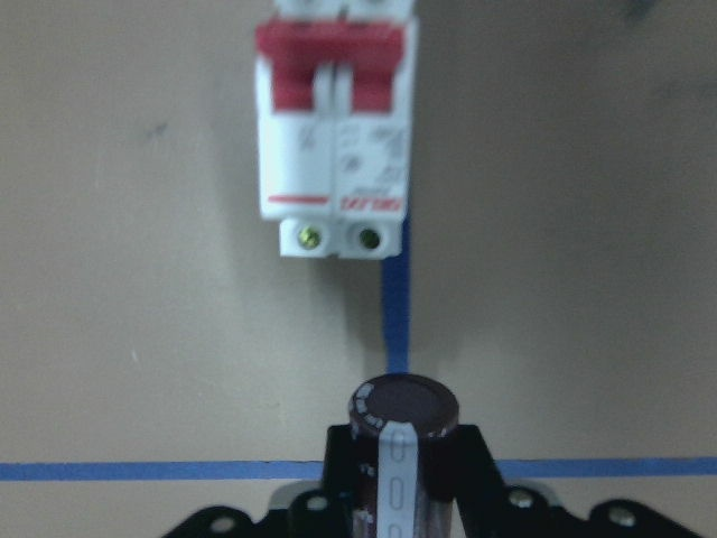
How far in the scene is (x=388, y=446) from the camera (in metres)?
0.14

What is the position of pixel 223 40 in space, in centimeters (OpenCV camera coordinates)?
(-4.5, -7.3, 16.5)

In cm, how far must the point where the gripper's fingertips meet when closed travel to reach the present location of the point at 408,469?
2.6

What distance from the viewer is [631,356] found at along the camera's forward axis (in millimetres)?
199

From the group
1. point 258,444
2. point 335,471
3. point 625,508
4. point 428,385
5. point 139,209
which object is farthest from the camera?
point 258,444

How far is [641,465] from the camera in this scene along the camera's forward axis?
8.54 inches

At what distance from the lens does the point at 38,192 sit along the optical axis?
0.599ft

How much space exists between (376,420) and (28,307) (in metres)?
0.15

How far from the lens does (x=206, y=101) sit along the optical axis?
0.566 ft

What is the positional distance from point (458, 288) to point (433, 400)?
5.5 centimetres

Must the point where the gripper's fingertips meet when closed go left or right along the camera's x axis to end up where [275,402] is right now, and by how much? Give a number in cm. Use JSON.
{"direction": "left", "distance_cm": 4.8}

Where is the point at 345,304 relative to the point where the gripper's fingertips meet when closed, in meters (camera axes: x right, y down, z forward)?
(-0.019, -0.045, 0.034)

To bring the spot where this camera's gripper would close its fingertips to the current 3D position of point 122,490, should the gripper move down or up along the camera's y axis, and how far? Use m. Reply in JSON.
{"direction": "down", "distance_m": 0.040}

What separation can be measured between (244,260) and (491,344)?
98mm

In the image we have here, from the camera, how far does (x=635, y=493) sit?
222 mm

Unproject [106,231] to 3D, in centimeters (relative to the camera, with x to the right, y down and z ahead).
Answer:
(-9.3, -1.3, 18.9)

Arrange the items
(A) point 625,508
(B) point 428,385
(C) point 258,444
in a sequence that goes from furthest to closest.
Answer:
(C) point 258,444 > (B) point 428,385 > (A) point 625,508

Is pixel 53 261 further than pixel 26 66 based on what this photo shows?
Yes

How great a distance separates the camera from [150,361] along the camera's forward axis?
0.21 meters

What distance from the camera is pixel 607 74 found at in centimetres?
16.5

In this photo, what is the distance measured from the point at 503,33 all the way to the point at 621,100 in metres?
0.04

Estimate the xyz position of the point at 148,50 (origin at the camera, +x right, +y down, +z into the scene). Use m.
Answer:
(-0.069, -0.070, 0.166)

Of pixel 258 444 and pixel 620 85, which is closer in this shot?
pixel 620 85

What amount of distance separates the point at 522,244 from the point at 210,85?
4.72 inches

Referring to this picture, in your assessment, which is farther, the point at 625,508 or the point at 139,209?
the point at 139,209

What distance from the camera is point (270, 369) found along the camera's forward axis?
20.6cm

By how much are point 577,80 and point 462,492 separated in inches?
5.11
